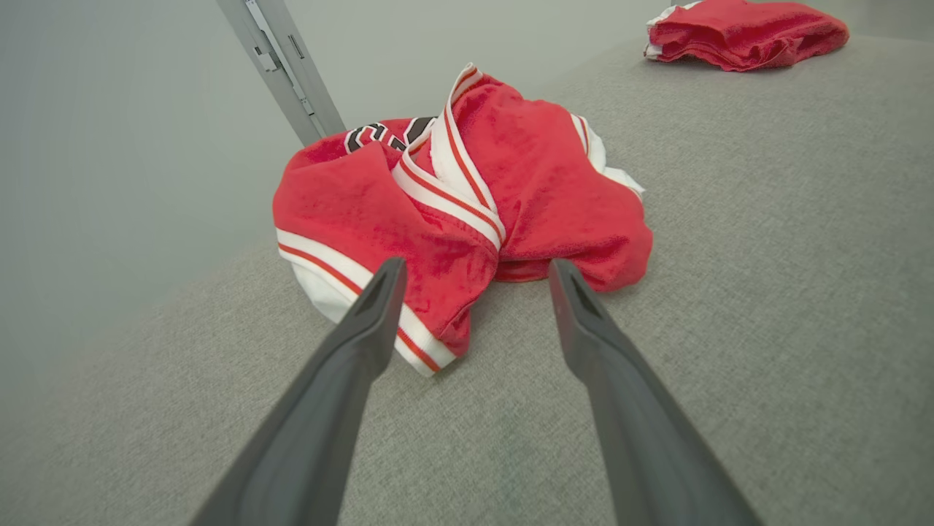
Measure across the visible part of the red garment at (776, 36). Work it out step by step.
True size ~ 18.9 cm
Edges: (648, 31), (846, 40)
Size in the image = sqrt((846 - 648)**2 + (40 - 31)**2) = 198 px
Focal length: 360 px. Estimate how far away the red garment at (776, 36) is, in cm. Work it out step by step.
Distance from the camera = focal length * true size / size in the image = 360 * 18.9 / 198 = 34.4 cm
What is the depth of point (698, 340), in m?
0.166
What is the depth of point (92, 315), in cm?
54.4
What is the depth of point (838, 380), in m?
0.143
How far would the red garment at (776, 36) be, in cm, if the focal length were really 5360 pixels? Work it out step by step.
Distance from the camera = focal length * true size / size in the image = 5360 * 18.9 / 198 = 511.6 cm
